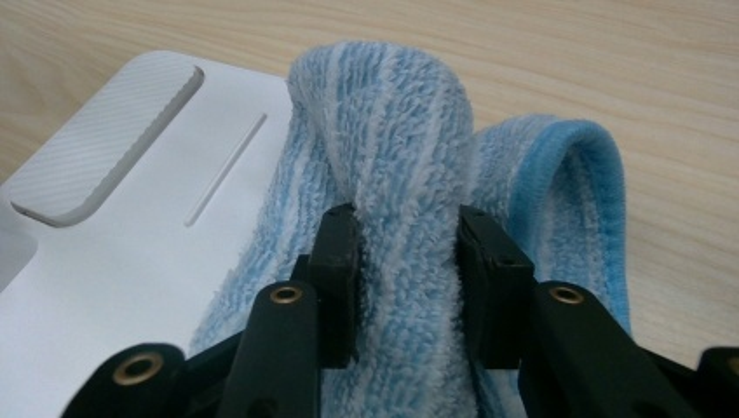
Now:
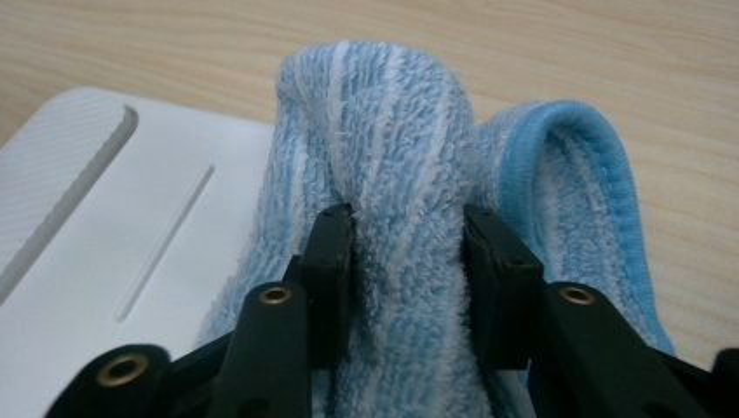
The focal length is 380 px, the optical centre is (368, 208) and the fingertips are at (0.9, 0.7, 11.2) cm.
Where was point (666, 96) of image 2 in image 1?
[668, 68]
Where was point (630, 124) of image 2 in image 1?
[632, 90]
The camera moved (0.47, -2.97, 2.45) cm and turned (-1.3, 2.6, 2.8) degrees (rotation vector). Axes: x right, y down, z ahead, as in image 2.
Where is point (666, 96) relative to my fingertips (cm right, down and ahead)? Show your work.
Match in image 1: (668, 68)
Lens distortion: small
With the camera's turn undone = (668, 68) rotated by (1.3, -2.6, -2.8) degrees = (636, 49)
Parallax in y = 49 - 96 = -47 px
Pixels from centre = 49 - 208 = -159 px
Depth = (focal length * move down - pixels from centre * move ahead) / parallax = (380 * (-2.97) - (-159) * 2.45) / (-47) = (-1128.6 - (-389.55)) / (-47) = -739.05 / (-47) = 15.7 cm
Right of the camera = (x - centre x) * depth / focal length = (666 - 368) * 15.7 / 380 = 12.3 cm
Down from the camera = (y - centre y) * depth / focal length = (96 - 208) * 15.7 / 380 = -4.6 cm
From the fingertips = (right, down, depth) - fingertips = (12.3, -4.6, 15.7) - (0.9, 0.7, 11.2) = (11.4, -5.3, 4.5) cm
Would closing now pinch that exact spot? no
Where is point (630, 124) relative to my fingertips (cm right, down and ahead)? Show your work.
Match in image 1: (632, 90)
Lens distortion: small
With the camera's turn undone = (632, 90) rotated by (1.3, -2.6, -2.8) degrees = (603, 72)
Parallax in y = 72 - 124 = -52 px
Pixels from centre = 72 - 208 = -136 px
Depth = (focal length * move down - pixels from centre * move ahead) / parallax = (380 * (-2.97) - (-136) * 2.45) / (-52) = (-1128.6 - (-333.2)) / (-52) = -795.4 / (-52) = 15.3 cm
Right of the camera = (x - centre x) * depth / focal length = (630 - 368) * 15.3 / 380 = 10.5 cm
Down from the camera = (y - centre y) * depth / focal length = (124 - 208) * 15.3 / 380 = -3.4 cm
From the fingertips = (right, down, depth) - fingertips = (10.5, -3.4, 15.3) - (0.9, 0.7, 11.2) = (9.6, -4.1, 4.1) cm
Would closing now pinch that exact spot? no
